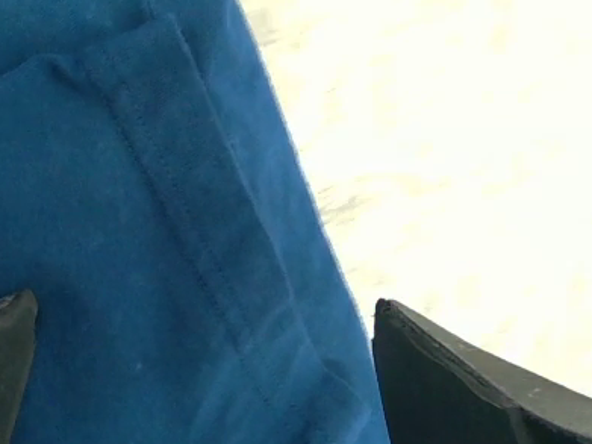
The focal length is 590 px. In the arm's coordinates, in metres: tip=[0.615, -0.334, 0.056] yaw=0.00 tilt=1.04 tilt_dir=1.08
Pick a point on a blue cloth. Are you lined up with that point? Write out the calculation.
Blue cloth: at (84, 149)
Spot straight below the gripper: (165, 303)
Offset right in the image ≈ -0.024 m
Offset up in the image ≈ 0.040 m
Image right, in the arm's axes = (cos(yaw), sin(yaw)) = (cos(0.00), sin(0.00)) = (1.000, 0.000)
Image up, in the arm's axes = (-sin(yaw), cos(yaw)) = (0.000, 1.000)
Move = offset right × image right + offset up × image up = -0.024 × (1.000, 0.000) + 0.040 × (0.000, 1.000) = (-0.024, 0.040) m
Goal = tip + move = (0.615, -0.334) + (-0.024, 0.040) = (0.591, -0.294) m
Distance to move = √((-0.024)² + 0.040²) = 0.047 m
Lined up (within 0.02 m)? 0.047 ≥ 0.02, so no
